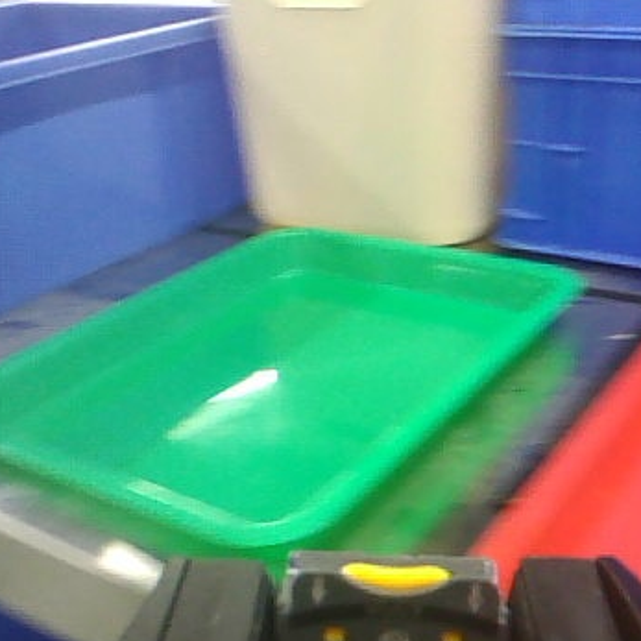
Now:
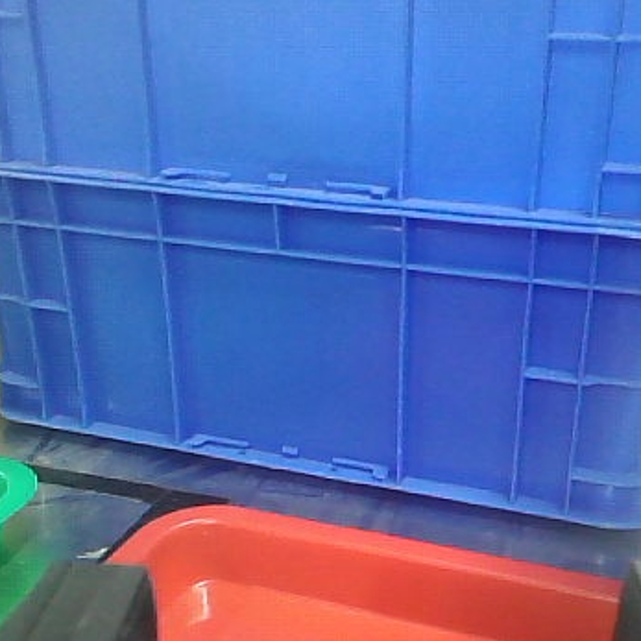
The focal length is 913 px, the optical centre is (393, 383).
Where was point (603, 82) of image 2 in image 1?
out of view
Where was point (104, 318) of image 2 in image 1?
[615, 156]
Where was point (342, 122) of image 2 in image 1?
out of view
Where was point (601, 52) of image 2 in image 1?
out of view
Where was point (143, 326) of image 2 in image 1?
out of view
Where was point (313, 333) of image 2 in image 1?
out of view
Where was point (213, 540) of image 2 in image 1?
out of view
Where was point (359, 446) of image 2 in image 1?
out of view
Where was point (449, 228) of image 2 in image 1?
out of view
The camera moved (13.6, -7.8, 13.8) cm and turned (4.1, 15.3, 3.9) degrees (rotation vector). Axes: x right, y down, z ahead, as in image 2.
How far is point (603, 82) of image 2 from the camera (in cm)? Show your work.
Match in image 1: out of view, so can't triangulate
Estimated depth ~ 39.9 cm
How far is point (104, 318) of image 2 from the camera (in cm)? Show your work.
Match in image 1: (615, 156)
Lens distortion: small
Without the rotation = (615, 156) rotated by (-4.1, -15.3, -3.9) degrees = (353, 224)
Disparity in x = 353 - 104 = 249 px
Pixels from centre = 353 - 393 = -40 px
Depth = (focal length * move right - pixels from centre * move ahead) / disparity = (913 * 13.6 - (-40) * 13.8) / 249 = (12416.8 - (-552)) / 249 = 12968.8 / 249 = 52.1 cm
